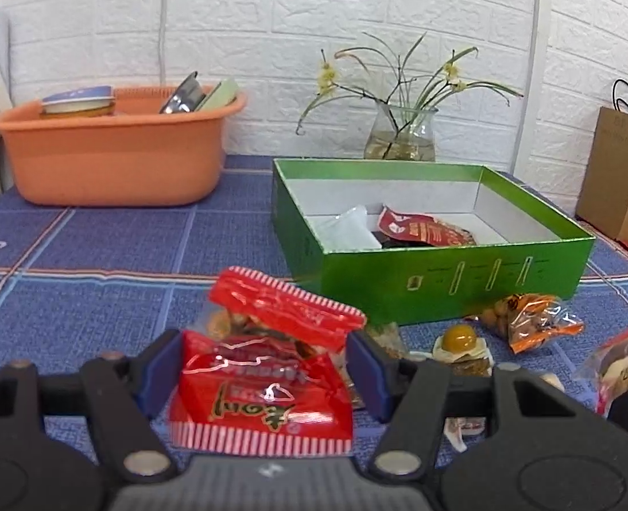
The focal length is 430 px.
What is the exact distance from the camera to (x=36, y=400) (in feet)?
0.23

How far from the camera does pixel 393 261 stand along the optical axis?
0.964 ft

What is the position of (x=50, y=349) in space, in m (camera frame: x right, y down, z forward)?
(-0.186, 0.070, 0.259)

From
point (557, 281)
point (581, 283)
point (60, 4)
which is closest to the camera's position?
point (557, 281)

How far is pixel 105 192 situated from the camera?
0.45m

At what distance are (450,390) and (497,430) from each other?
2.1 cm

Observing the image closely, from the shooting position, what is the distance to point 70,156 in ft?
1.36

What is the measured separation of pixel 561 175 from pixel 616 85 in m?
0.25

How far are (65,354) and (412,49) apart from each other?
62.5 cm

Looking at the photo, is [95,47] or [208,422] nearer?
[208,422]

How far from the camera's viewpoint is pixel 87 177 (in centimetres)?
43.6

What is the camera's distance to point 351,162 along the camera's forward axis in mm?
473

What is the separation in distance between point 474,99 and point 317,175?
0.42 metres

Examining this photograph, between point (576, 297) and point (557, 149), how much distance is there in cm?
51.9

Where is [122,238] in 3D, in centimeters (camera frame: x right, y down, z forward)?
(-19.6, -1.6, 41.0)

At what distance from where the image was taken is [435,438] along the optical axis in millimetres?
70

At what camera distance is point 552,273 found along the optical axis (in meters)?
0.35

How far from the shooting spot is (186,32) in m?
0.59

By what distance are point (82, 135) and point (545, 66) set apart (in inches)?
31.01

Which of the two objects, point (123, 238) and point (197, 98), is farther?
point (197, 98)

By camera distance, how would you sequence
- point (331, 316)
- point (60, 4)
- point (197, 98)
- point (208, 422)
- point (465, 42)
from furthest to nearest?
1. point (465, 42)
2. point (60, 4)
3. point (197, 98)
4. point (331, 316)
5. point (208, 422)

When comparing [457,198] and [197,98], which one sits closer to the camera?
[197,98]

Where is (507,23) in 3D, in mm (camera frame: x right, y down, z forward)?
(362, -412, 639)
